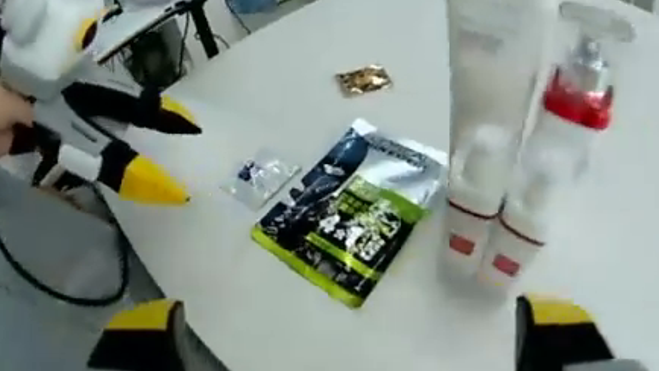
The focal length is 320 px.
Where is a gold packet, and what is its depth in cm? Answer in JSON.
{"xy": [368, 79], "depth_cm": 39.9}
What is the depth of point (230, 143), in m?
0.350
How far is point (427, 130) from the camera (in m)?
0.313
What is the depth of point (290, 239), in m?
0.242
